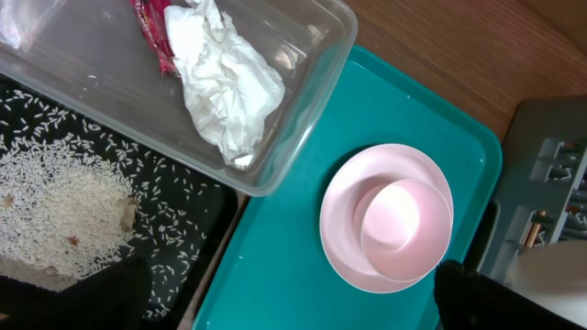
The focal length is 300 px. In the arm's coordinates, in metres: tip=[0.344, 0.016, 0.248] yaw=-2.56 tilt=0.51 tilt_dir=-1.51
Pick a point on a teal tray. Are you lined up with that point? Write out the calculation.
Teal tray: at (278, 289)
Going straight down, the gripper lands at: (234, 190)
Error right in the image ≈ 0.054 m
Error up in the image ≈ -0.120 m
Image right, in the arm's axes = (cos(yaw), sin(yaw)) = (cos(-2.56), sin(-2.56)) = (-0.836, -0.549)
Image up, in the arm's axes = (-sin(yaw), cos(yaw)) = (0.549, -0.836)
Move = error right · image right + error up · image up = 0.054 · (-0.836, -0.549) + (-0.120) · (0.549, -0.836) = (-0.111, 0.071) m
Goal = tip + move = (0.344, 0.016) + (-0.111, 0.071) = (0.233, 0.087) m
Distance to move = √((-0.111)² + 0.071²) = 0.132 m
Lined up (within 0.02 m)? 0.132 ≥ 0.02, so no
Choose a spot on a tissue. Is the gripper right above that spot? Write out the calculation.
Tissue: at (233, 85)
Going straight down, the gripper lands at: (234, 190)
Error right in the image ≈ -0.004 m
Error up in the image ≈ 0.110 m
Image right, in the arm's axes = (cos(yaw), sin(yaw)) = (cos(-2.56), sin(-2.56)) = (-0.836, -0.549)
Image up, in the arm's axes = (-sin(yaw), cos(yaw)) = (0.549, -0.836)
Move = error right · image right + error up · image up = -0.004 · (-0.836, -0.549) + 0.110 · (0.549, -0.836) = (0.064, -0.090) m
Goal = tip + move = (0.344, 0.016) + (0.064, -0.090) = (0.408, -0.074) m
Distance to move = √(0.064² + (-0.090)²) = 0.110 m
Lined up (within 0.02 m)? 0.110 ≥ 0.02, so no
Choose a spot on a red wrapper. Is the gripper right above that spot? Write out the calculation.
Red wrapper: at (153, 32)
Going straight down, the gripper lands at: (234, 190)
Error right in the image ≈ -0.078 m
Error up in the image ≈ 0.153 m
Image right, in the arm's axes = (cos(yaw), sin(yaw)) = (cos(-2.56), sin(-2.56)) = (-0.836, -0.549)
Image up, in the arm's axes = (-sin(yaw), cos(yaw)) = (0.549, -0.836)
Move = error right · image right + error up · image up = -0.078 · (-0.836, -0.549) + 0.153 · (0.549, -0.836) = (0.149, -0.085) m
Goal = tip + move = (0.344, 0.016) + (0.149, -0.085) = (0.493, -0.069) m
Distance to move = √(0.149² + (-0.085)²) = 0.172 m
Lined up (within 0.02 m)? 0.172 ≥ 0.02, so no
